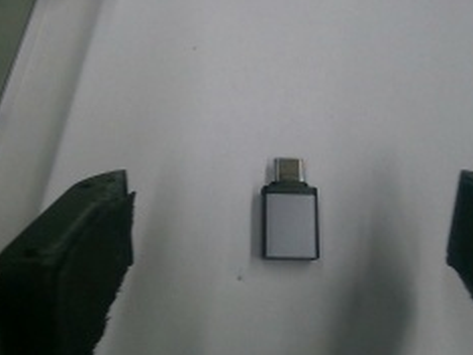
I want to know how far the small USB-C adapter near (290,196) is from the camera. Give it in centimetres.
11.2 centimetres
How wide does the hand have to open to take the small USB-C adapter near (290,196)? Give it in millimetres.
13 millimetres
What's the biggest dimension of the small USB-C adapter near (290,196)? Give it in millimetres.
26 millimetres
